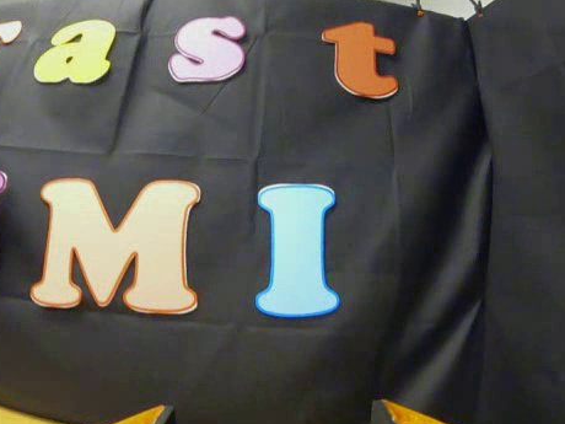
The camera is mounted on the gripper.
Estimate the camera's range to point (116, 94). Give it in cm. Round it. Say it as you would aloud. Answer: eighty-three centimetres
the depth at point (135, 44)? Give it in cm. Round it. Say it as you would aloud. Answer: eighty-seven centimetres
I'd like to know how much farther point (3, 55) is than point (109, 343) from where the camera is. Give it in cm. Round it. Say it as you would aloud. Answer: fourteen centimetres
Work out which of point (364, 95) and point (426, 347) is closer to the camera. Answer: point (426, 347)
In this picture, how far from the camera is point (5, 59)? Give it in cm. Round it. Say it as you would aloud. Answer: eighty-three centimetres
how far is it point (116, 94) to point (135, 44)
Give it in cm. Round it. Say it as you would aloud. Answer: eighteen centimetres
What is the true 3D distance from point (109, 343) to point (364, 95)? Give it in cm. Round it. Say it as you would aloud. Answer: eighty-five centimetres
